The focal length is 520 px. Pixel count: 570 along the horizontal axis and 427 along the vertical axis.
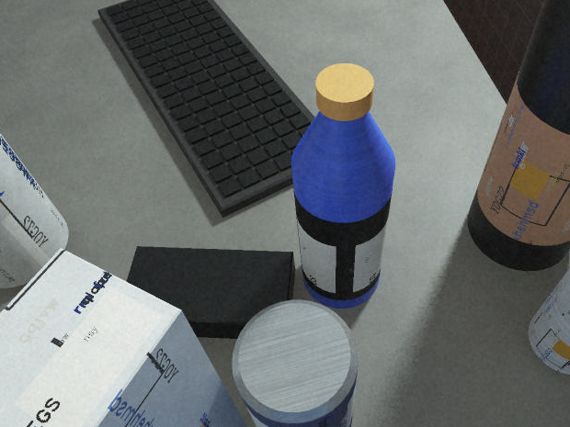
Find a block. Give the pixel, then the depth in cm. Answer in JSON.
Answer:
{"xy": [214, 284], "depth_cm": 40.1}

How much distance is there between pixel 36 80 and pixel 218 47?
20.8cm

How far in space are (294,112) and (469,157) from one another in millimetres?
177

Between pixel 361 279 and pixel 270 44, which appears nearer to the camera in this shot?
pixel 361 279

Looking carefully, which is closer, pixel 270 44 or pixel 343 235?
pixel 343 235

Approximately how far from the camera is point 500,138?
35.9 cm

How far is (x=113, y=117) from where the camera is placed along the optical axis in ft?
1.842

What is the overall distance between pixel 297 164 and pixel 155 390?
0.496 ft

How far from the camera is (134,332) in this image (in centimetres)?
20.1

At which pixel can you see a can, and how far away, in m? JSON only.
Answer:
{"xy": [297, 368], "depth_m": 0.266}

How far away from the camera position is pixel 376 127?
293 millimetres

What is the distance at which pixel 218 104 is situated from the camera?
53.8 centimetres

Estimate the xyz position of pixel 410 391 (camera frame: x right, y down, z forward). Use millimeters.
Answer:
(91, 129, 373)

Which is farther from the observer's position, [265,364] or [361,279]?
[361,279]

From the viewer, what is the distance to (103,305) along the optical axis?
0.686 feet

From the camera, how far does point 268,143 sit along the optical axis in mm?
501

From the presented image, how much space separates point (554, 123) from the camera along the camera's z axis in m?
0.300

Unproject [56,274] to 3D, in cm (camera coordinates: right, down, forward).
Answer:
(-9.3, 2.5, 21.9)

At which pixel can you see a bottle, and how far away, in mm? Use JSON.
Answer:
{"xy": [342, 190], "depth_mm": 295}

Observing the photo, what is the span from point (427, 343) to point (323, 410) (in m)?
0.164
